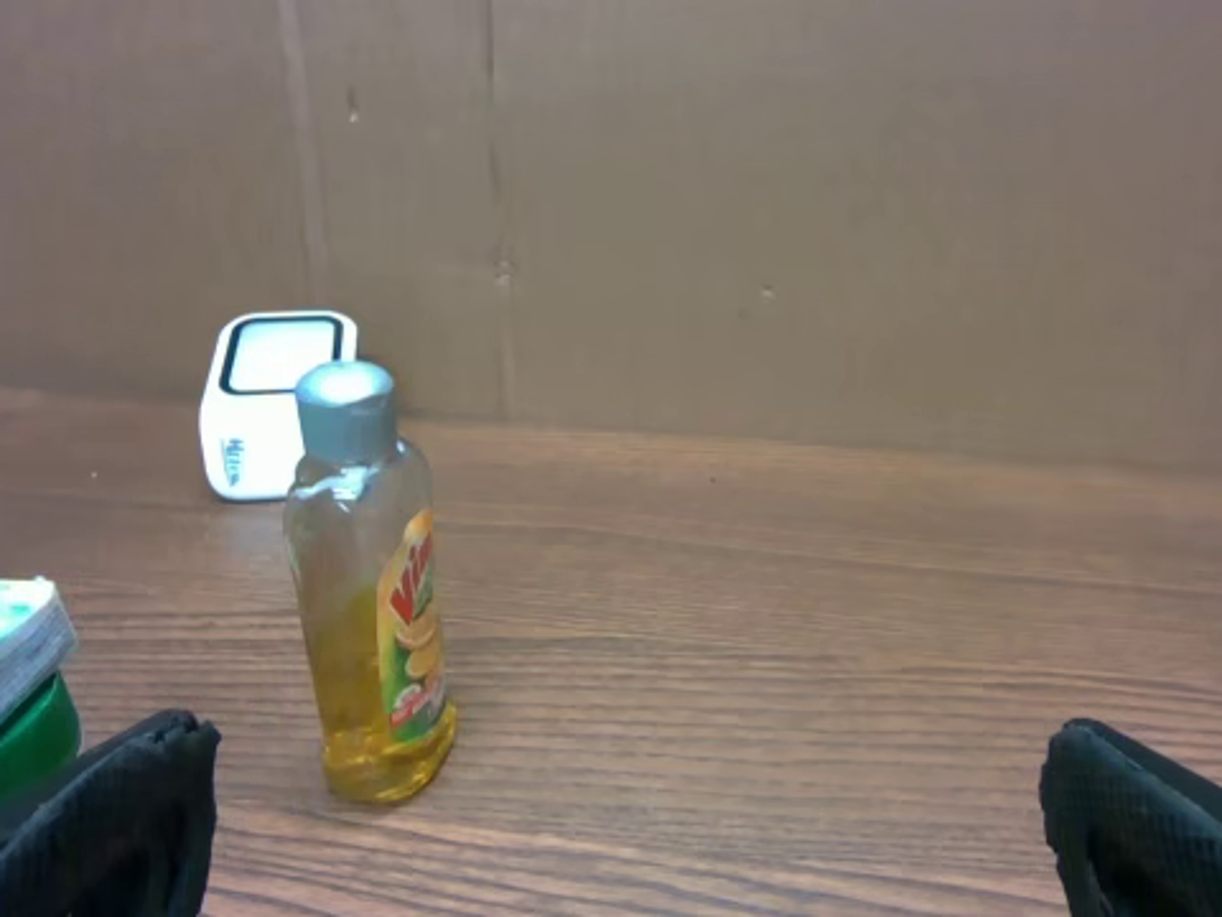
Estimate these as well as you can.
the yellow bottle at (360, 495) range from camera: 270 mm
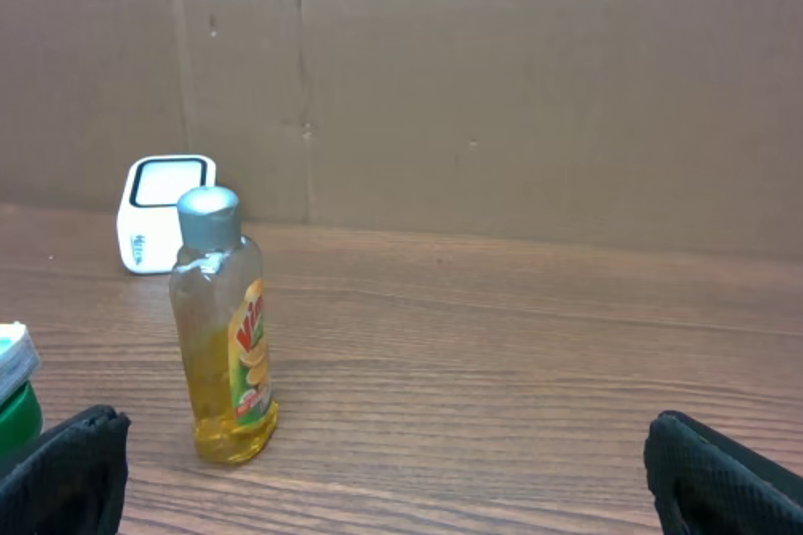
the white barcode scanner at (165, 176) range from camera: 546 mm
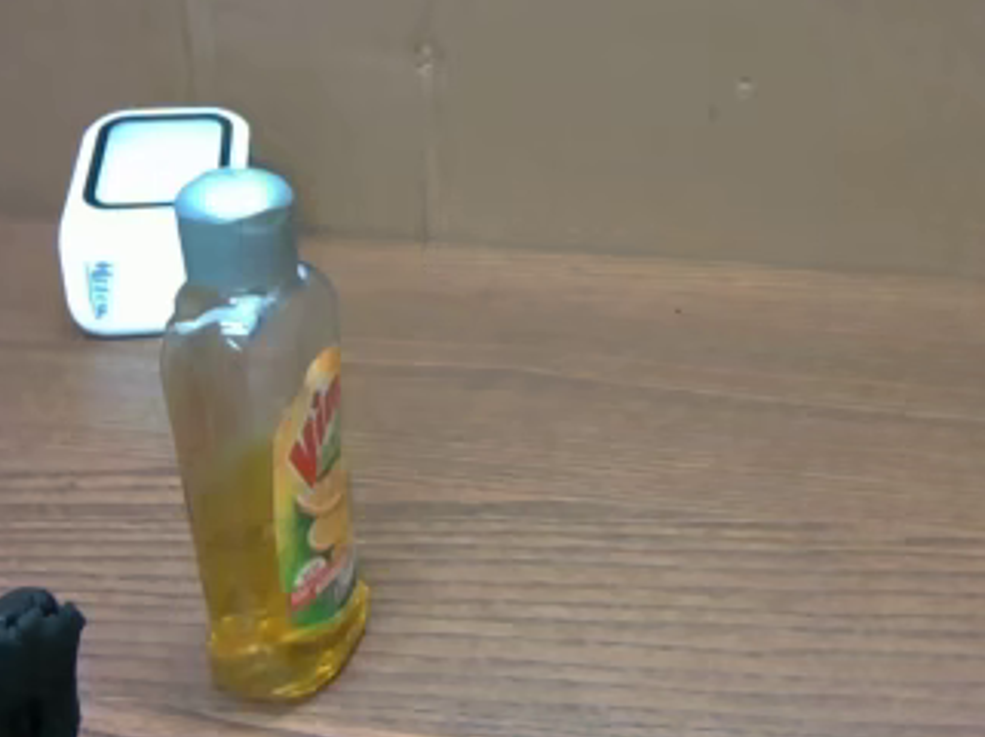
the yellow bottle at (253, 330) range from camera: 271 mm
